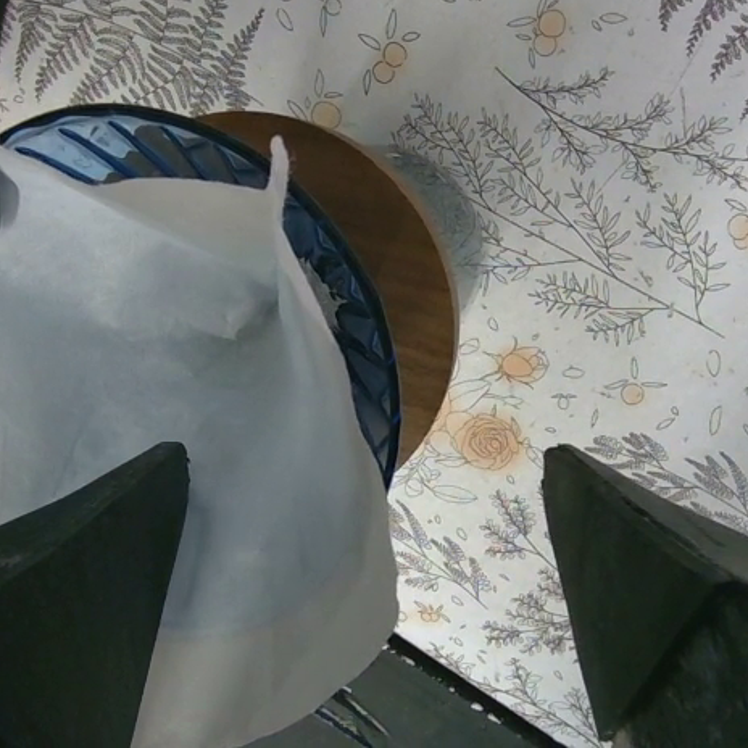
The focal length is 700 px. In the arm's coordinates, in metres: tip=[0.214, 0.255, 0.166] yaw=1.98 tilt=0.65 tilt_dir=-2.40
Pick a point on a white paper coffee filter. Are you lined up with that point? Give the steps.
White paper coffee filter: pixel (81, 345)
Going straight down, the gripper lands at: (459, 313)
Gap right in the picture ≈ -0.045 m
Gap up in the picture ≈ 0.028 m (measured parallel to the ground, though from here the point appears below the landing spot)
Picture right, in the arm's axes = (cos(yaw), sin(yaw)) = (cos(1.98), sin(1.98)) = (-0.398, 0.917)
Picture up, in the arm's axes = (-sin(yaw), cos(yaw)) = (-0.917, -0.398)
Move = gap right × picture right + gap up × picture up = -0.045 × (-0.398, 0.917) + 0.028 × (-0.917, -0.398) = (-0.008, -0.052) m
New position = tip + move = (0.214, 0.255) + (-0.008, -0.052) = (0.206, 0.203) m
Distance to move = √((-0.008)² + (-0.052)²) = 0.053 m
Lined up (within 0.02 m)? 0.053 ≥ 0.02, so no
